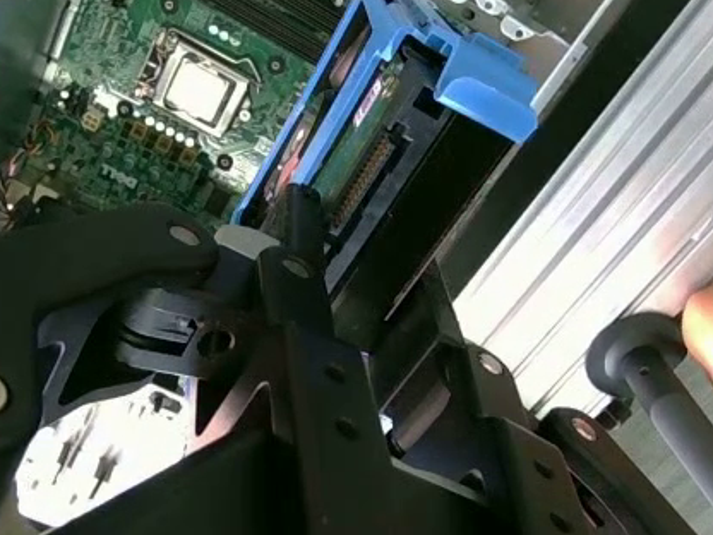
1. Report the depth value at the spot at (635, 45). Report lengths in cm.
roughly 28.8cm
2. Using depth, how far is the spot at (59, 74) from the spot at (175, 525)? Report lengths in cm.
roughly 43.7cm
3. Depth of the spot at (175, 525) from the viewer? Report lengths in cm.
roughly 6.6cm
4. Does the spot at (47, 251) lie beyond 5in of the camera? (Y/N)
N
